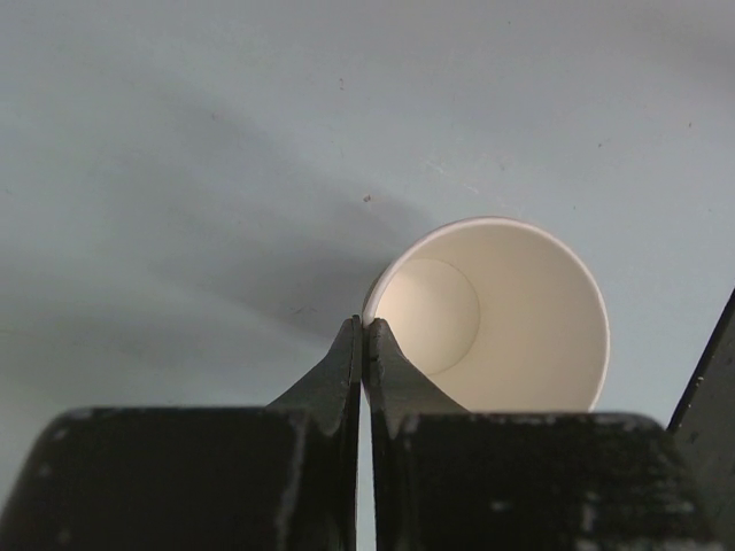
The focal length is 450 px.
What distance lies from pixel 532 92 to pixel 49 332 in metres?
0.282

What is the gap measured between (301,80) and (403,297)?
0.122 m

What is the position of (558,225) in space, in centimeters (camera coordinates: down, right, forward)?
(-3.2, 11.1, 26.4)

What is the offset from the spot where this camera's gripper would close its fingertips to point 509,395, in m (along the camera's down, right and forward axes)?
(0.031, 0.060, 0.039)

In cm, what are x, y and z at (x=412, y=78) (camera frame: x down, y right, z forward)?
(-10.7, 2.2, 23.8)

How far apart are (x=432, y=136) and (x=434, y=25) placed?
0.189 feet

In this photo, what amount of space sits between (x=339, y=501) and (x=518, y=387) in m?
0.143

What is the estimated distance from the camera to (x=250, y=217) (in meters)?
0.229

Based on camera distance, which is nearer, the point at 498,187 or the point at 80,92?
the point at 80,92

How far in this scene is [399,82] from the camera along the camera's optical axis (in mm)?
236

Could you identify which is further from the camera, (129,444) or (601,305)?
(601,305)

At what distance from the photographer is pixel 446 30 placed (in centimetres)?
23.9

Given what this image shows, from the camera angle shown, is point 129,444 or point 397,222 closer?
point 129,444

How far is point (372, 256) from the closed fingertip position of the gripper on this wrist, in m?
0.099

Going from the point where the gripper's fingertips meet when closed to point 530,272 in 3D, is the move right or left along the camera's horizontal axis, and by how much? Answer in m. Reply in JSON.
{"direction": "right", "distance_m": 0.064}

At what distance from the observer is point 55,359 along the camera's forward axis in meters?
0.217

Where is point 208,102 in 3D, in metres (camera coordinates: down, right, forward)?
(-0.087, -0.080, 0.219)

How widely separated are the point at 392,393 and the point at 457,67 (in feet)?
0.694

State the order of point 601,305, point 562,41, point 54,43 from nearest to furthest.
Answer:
1. point 601,305
2. point 54,43
3. point 562,41

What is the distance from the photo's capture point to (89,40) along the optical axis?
206 mm

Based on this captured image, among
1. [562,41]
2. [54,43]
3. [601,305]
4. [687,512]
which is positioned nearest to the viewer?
[687,512]

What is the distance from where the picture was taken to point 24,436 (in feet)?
0.715

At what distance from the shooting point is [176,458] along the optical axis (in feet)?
0.104

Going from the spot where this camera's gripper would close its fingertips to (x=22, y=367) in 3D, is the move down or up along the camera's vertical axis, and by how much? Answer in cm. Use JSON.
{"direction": "down", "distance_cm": 2.5}

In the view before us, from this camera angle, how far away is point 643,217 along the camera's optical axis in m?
0.275

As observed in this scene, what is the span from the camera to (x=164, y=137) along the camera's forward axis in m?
0.217

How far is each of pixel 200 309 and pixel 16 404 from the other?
3.83 inches
